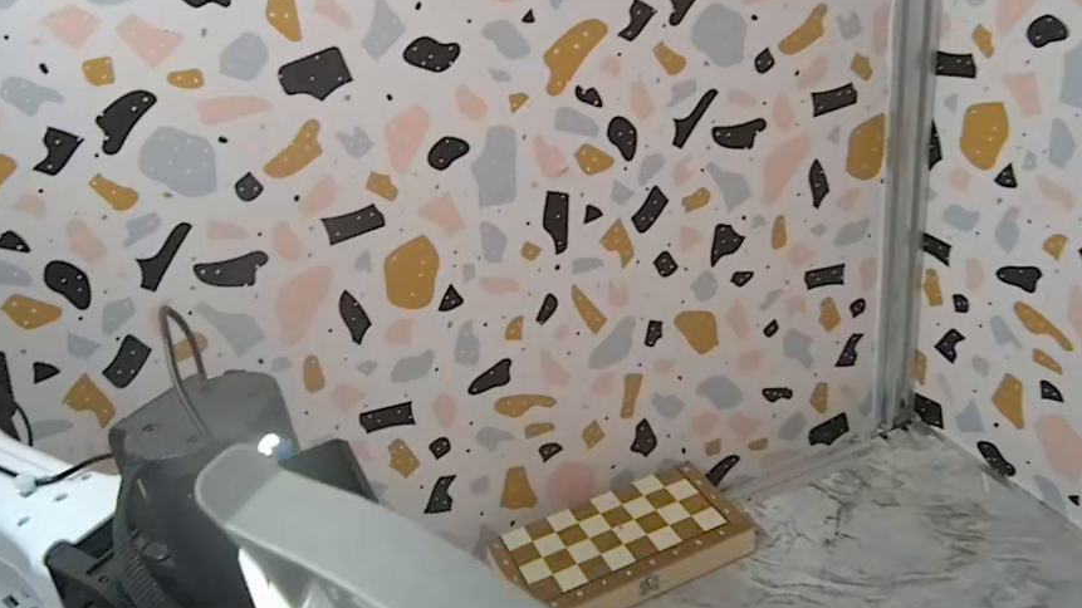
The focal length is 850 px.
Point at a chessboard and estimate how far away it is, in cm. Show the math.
Location: (627, 545)
Endpoints: (601, 495), (646, 597)
Size in pixels = √((646 - 601)² + (597 - 495)²) = 111 px
Actual size ≈ 11.5 cm
Depth = focal length × actual size / size in pixels = 850 × 11.5 / 111 = 88.1 cm
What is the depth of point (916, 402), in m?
1.003
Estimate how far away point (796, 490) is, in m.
0.908
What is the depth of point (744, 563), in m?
0.826
